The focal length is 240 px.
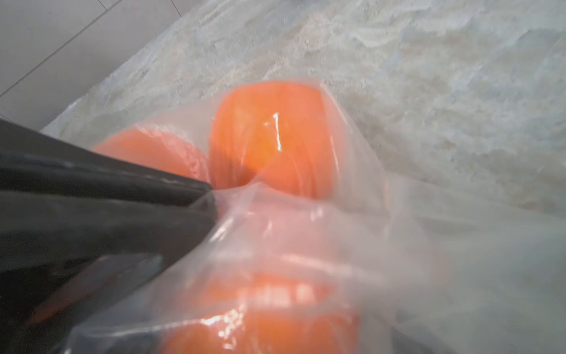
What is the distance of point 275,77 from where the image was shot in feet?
0.791

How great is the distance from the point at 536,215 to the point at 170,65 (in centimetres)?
39.0

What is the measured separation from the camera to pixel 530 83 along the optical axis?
0.154m

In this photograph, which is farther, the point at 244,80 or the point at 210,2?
the point at 210,2

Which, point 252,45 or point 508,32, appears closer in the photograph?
point 508,32

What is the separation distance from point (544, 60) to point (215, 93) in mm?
263

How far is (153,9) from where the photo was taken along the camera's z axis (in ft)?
1.421

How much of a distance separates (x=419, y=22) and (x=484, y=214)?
166 mm

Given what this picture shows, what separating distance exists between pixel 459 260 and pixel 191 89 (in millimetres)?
291

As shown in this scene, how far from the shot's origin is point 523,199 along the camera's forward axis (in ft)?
0.413

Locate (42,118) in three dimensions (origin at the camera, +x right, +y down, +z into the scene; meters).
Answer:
(-0.443, -0.101, 0.423)

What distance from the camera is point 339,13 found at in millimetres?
258

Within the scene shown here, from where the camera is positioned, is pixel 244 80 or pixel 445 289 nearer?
pixel 445 289

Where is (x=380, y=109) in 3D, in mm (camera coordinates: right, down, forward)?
(72, -47, 181)

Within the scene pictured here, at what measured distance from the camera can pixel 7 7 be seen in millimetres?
337

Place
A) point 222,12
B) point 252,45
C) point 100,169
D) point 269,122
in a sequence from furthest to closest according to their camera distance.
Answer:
point 222,12 → point 252,45 → point 269,122 → point 100,169

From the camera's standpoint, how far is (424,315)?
0.113m

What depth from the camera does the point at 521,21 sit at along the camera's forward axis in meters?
0.178

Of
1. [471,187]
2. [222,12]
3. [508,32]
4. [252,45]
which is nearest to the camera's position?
[471,187]

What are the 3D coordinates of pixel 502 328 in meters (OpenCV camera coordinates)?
(0.094, 0.060, 0.105)

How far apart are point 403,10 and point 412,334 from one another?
0.818 ft

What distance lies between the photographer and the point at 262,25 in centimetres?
30.0

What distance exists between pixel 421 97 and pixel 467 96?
0.086 ft
